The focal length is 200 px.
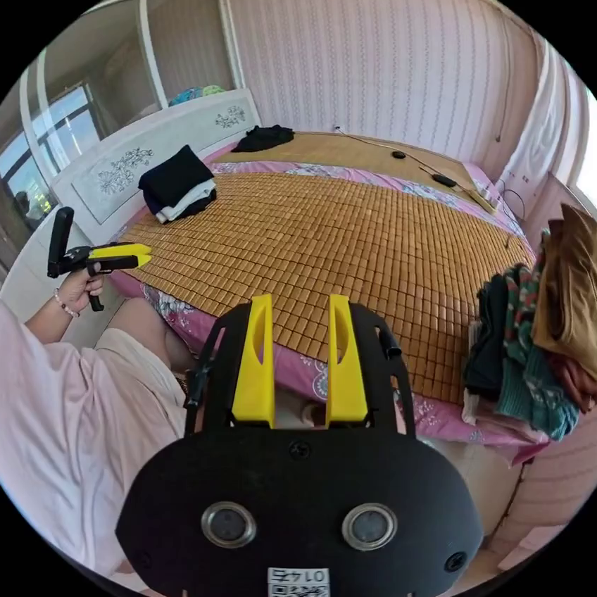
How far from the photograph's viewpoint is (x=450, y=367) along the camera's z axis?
374 mm

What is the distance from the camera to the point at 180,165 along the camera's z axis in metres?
0.707

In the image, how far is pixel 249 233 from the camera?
694mm

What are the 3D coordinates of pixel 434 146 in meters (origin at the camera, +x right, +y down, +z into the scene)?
(1.143, -1.272, 1.118)

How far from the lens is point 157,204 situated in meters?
0.722

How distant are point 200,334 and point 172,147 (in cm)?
140.1

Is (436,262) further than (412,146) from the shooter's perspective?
No

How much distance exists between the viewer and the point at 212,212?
0.816 meters

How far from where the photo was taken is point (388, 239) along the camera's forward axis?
60.8cm

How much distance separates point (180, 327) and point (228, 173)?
1014 millimetres

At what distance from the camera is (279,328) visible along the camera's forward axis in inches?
18.66

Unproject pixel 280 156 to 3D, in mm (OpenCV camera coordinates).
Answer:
(-124, -952, 1130)

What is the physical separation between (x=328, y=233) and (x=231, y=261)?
341mm

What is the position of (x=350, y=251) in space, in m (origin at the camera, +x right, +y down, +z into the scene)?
(0.163, -0.145, 0.593)

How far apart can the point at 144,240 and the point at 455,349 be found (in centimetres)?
128.6

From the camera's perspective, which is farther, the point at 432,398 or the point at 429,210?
the point at 429,210

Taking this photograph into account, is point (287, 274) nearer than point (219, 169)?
Yes

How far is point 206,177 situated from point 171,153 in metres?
0.703

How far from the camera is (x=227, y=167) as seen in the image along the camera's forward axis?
3.725 ft

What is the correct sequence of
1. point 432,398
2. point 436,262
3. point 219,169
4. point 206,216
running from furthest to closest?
point 219,169 → point 206,216 → point 436,262 → point 432,398

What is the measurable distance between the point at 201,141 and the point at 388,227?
5.095 feet

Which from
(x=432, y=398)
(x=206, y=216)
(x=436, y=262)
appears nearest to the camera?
(x=432, y=398)

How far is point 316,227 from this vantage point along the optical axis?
673 mm
